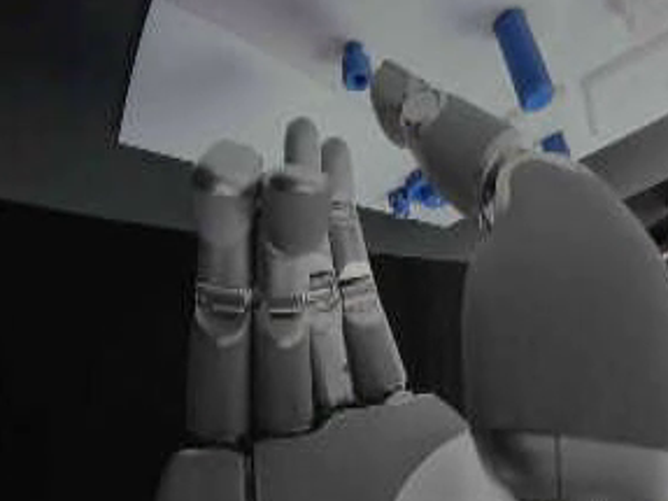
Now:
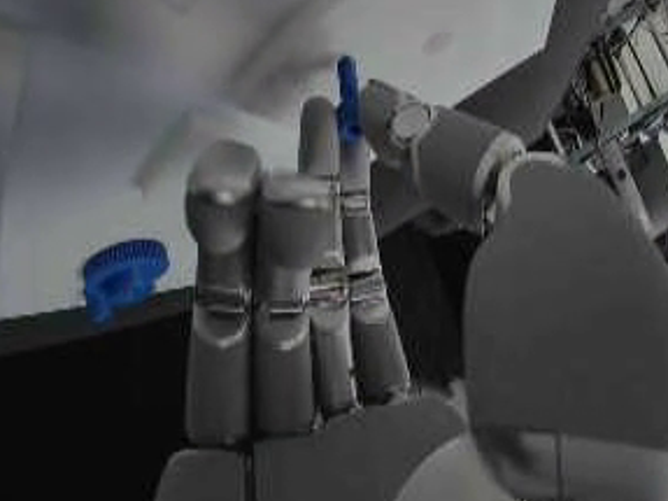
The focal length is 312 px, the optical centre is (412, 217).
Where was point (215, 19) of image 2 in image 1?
[608, 47]
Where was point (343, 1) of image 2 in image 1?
[652, 55]
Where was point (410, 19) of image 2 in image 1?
[666, 68]
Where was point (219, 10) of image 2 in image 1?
[612, 43]
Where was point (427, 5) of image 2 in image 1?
out of view
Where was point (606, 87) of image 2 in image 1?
out of view
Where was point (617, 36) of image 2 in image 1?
out of view
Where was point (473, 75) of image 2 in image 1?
out of view
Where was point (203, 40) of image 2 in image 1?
[598, 54]
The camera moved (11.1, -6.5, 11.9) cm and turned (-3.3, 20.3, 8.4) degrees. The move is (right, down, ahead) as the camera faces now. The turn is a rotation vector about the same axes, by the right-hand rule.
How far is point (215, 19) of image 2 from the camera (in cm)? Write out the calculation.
Match in image 1: (608, 47)
Lens distortion: too large to triangulate
Depth ~ 8.0 cm
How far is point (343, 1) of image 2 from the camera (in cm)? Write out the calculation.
Match in image 1: (652, 55)
Lens distortion: too large to triangulate
Depth ~ 9.7 cm
